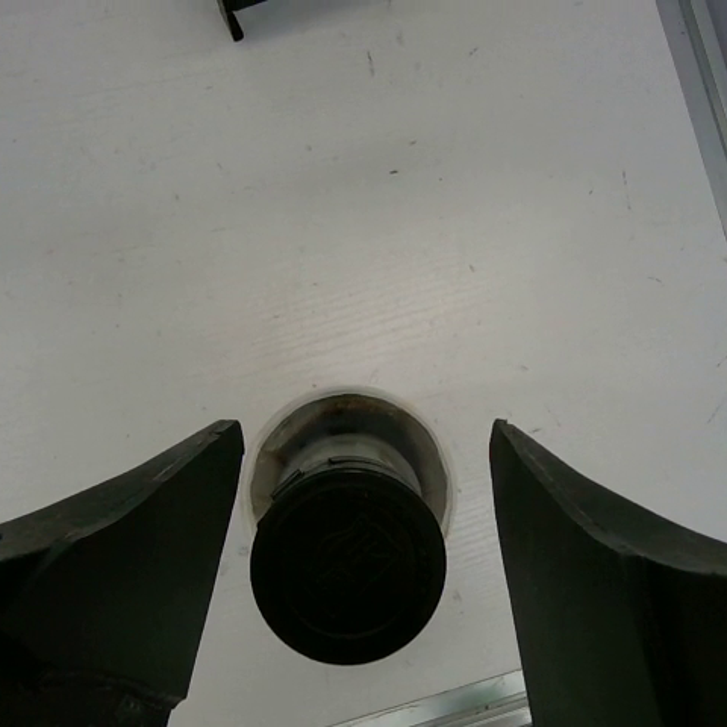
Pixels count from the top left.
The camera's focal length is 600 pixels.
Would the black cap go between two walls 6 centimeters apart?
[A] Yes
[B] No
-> [A] Yes
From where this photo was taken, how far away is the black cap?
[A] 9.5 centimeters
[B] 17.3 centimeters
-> [A] 9.5 centimeters
